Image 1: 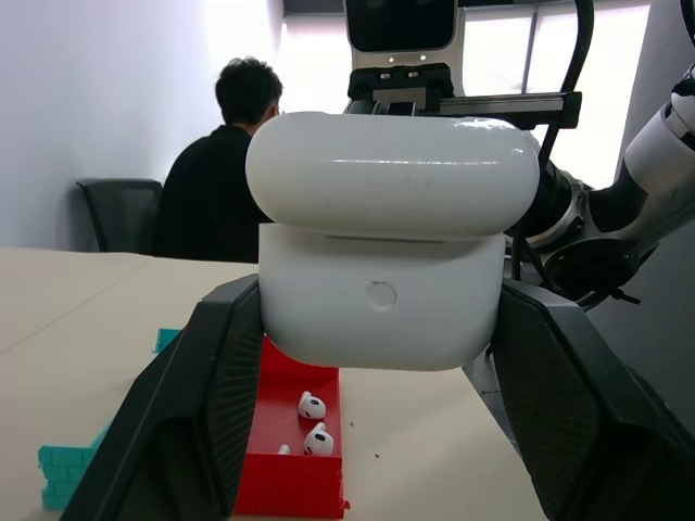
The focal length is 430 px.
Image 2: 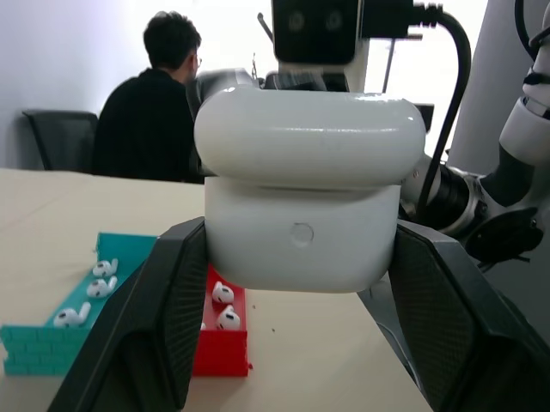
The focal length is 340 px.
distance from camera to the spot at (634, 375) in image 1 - 2.4 in
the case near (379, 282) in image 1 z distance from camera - 3.3 in
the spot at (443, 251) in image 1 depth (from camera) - 3.2 in
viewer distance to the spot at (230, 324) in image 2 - 9.1 in
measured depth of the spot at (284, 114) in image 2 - 2.9 in
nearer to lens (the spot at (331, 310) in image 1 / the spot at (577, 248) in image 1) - the spot at (331, 310) in image 1
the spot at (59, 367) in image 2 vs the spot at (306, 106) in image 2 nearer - the spot at (306, 106) in image 2
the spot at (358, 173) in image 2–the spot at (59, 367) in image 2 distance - 8.4 in
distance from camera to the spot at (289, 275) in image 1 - 3.3 in
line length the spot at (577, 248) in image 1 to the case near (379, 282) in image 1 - 10.8 in
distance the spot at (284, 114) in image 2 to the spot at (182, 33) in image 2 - 40.2 in
